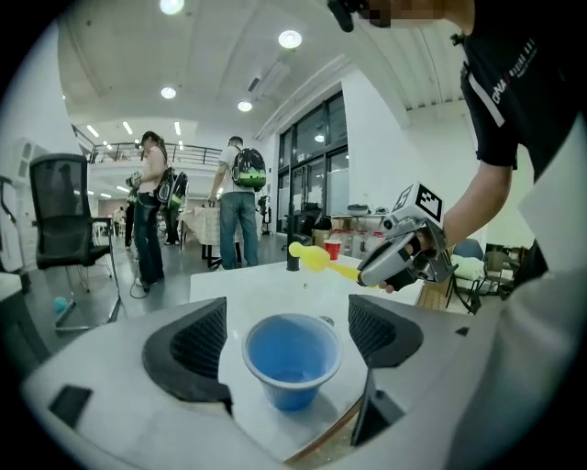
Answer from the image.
I need the actual distance from the point at x=277, y=137 to the point at x=371, y=243, not the on-screen one. -> 18.3 feet
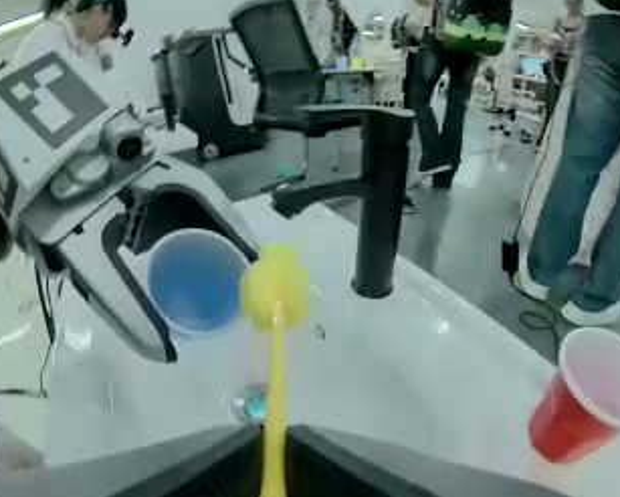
I need the actual distance from the point at x=215, y=449 to the point at x=75, y=443, not the on-screen one. -> 0.7 feet
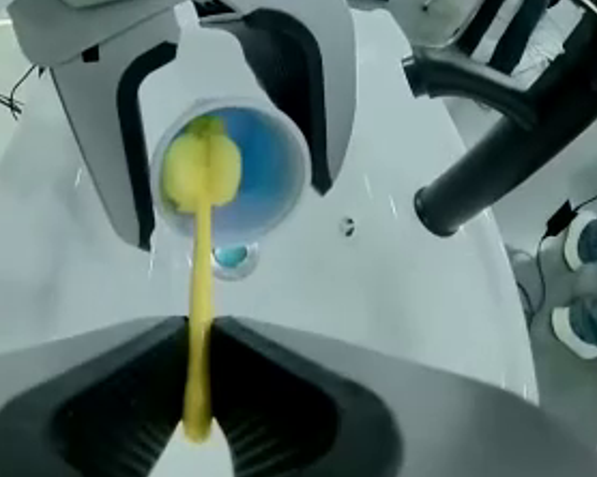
I need the actual distance from the point at x=181, y=441 to the point at x=117, y=147, not the on-screen one. -> 0.6 feet
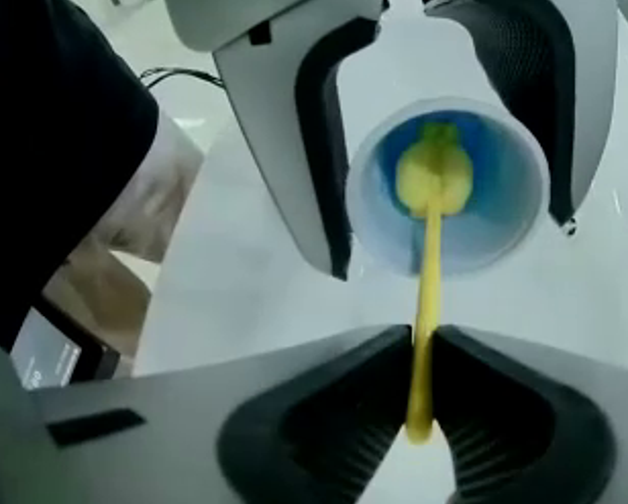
I need the actual distance from the point at x=166, y=362 to the point at x=225, y=158, not the on-screen one. -> 0.5 feet
